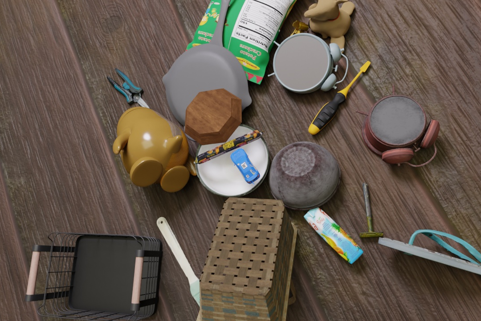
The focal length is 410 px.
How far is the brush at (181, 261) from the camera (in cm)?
85.9
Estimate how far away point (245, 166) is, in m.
0.75
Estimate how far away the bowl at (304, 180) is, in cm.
79.4
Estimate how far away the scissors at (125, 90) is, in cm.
98.1
